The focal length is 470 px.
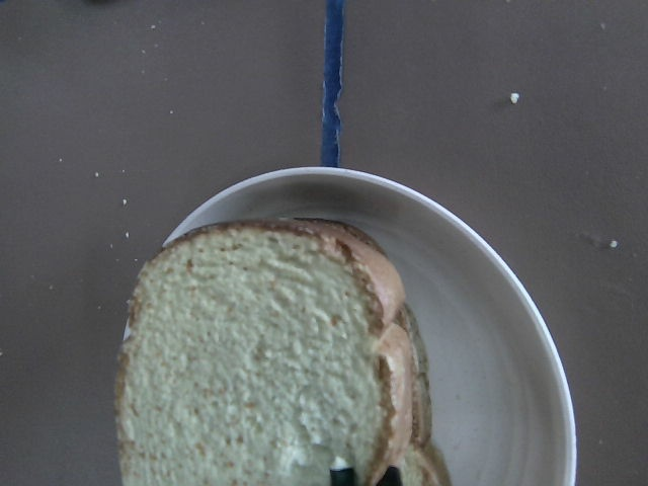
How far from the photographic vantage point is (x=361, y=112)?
0.21m

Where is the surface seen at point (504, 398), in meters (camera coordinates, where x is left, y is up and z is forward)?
(-0.069, -0.060, 0.180)

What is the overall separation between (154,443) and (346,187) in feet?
0.38

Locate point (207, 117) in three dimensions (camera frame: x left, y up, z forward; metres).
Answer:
(0.062, 0.065, 0.248)

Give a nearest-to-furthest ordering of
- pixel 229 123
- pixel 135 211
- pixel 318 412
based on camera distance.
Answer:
1. pixel 318 412
2. pixel 229 123
3. pixel 135 211

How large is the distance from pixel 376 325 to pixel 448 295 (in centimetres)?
6.7

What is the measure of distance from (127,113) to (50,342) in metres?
0.15

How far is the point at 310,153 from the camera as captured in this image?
223mm

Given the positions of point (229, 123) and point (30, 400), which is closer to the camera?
point (229, 123)

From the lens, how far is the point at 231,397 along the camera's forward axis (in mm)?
138

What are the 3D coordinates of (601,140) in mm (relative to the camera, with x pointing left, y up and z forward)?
(-103, 38, 175)

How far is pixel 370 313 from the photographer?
12.7 cm

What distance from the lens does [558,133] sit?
0.18 m

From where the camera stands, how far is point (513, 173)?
187 mm

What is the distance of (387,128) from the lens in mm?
208

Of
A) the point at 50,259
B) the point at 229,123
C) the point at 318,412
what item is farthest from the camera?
the point at 50,259

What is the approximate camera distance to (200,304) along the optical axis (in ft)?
0.47

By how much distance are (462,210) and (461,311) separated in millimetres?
42

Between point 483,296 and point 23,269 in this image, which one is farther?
point 23,269

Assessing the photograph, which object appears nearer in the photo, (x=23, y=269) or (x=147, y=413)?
(x=147, y=413)

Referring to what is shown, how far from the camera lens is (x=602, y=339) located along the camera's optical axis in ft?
0.57

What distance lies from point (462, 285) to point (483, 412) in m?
0.05

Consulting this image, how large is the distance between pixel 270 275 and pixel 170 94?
0.17 meters
